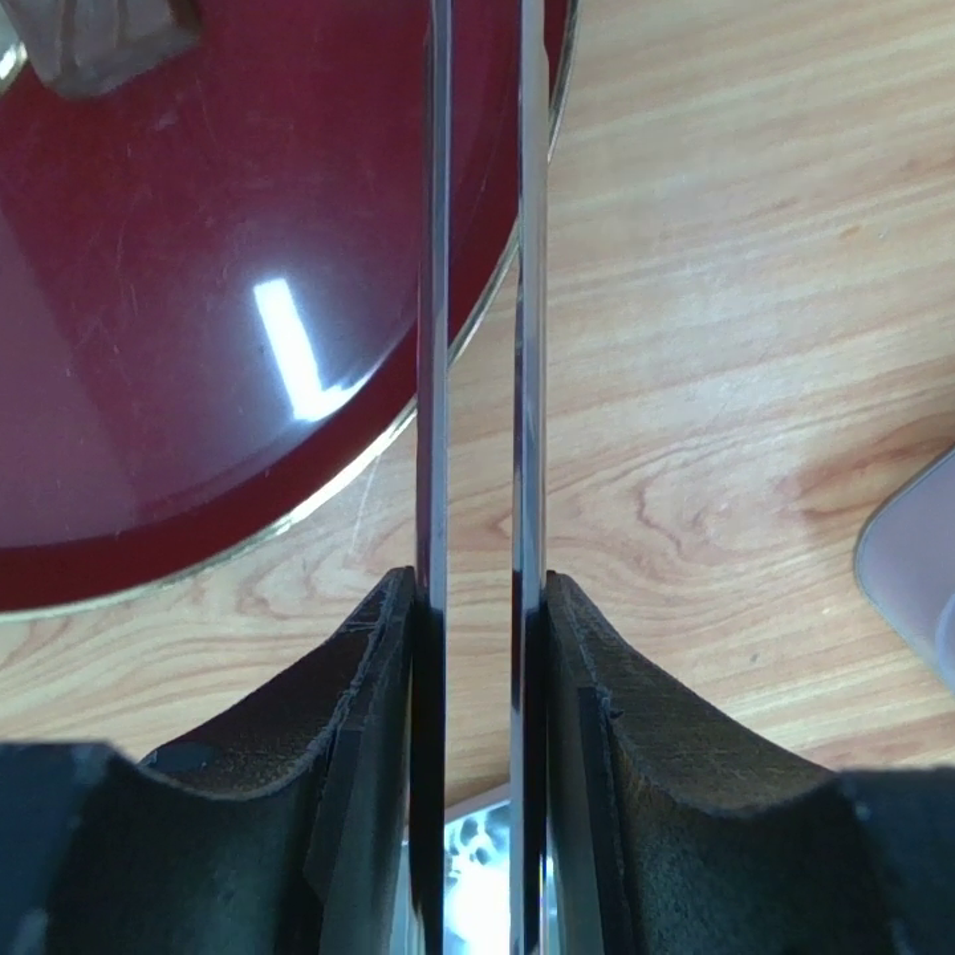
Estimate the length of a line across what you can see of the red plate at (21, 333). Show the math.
Physical span ≈ 12.8 cm
Edges: (24, 73), (24, 609)
Span in the image = 609 - 73 = 536 px
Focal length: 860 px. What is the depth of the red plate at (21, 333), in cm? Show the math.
Depth = focal length × physical span / span in the image = 860 × 12.8 / 536 = 20.5 cm
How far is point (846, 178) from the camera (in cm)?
21.3
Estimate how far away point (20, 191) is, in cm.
20.3
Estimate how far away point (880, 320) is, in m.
0.226
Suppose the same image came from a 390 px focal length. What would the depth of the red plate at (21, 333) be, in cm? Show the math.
Depth = focal length × physical span / span in the image = 390 × 12.8 / 536 = 9.3 cm
